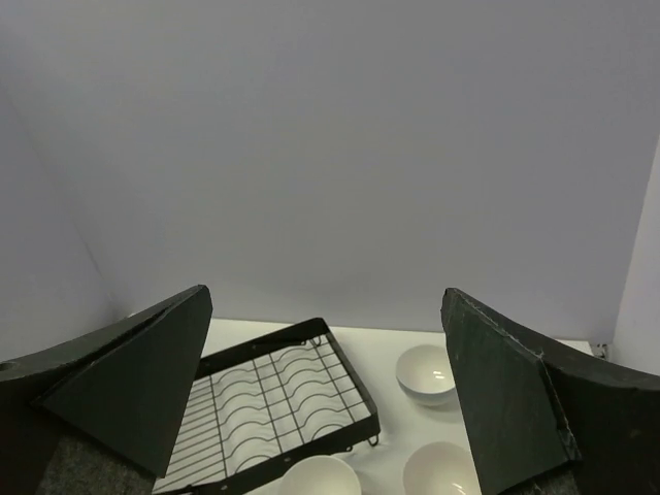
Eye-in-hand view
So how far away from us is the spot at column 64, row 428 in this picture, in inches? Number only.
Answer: 2.8
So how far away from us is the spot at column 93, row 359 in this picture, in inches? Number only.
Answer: 3.2
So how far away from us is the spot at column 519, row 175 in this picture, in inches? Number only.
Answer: 25.3
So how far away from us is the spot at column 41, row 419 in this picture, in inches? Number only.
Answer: 2.6
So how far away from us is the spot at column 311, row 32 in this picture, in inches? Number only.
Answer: 24.3
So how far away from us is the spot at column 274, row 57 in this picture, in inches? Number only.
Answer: 25.6
